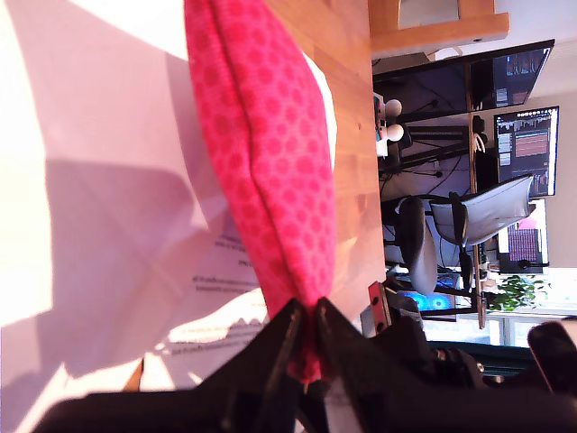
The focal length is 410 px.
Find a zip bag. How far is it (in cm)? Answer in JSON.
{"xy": [270, 172], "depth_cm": 12.3}
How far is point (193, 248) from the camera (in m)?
0.210
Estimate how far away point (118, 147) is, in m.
0.171
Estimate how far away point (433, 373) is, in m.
0.208
